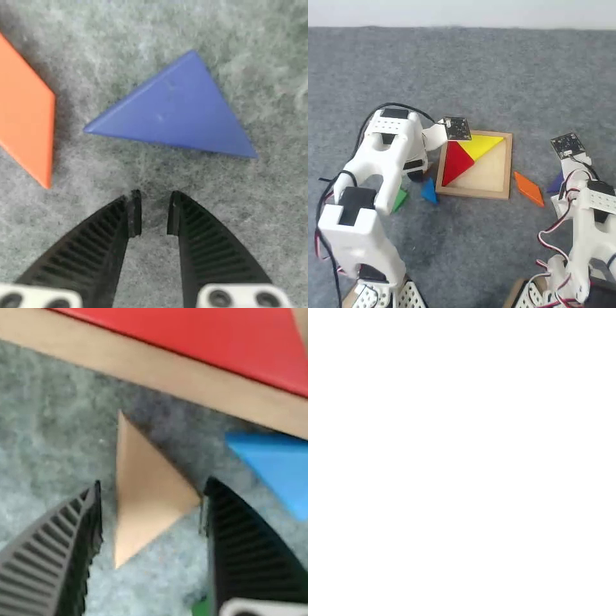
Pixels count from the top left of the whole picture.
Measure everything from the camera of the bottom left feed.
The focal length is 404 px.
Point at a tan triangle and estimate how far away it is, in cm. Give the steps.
Pixel: (145, 497)
Edge pixels: (116, 489), (196, 492)
Apparent span = √((196 − 116)² + (492 − 489)²) = 80 px
Real span ≈ 2.3 cm
Depth = focal length × real span ÷ apparent span = 404 × 2.3 ÷ 80 = 11.6 cm
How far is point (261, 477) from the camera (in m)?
0.110
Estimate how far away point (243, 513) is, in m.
0.107
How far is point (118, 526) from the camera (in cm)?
12.1
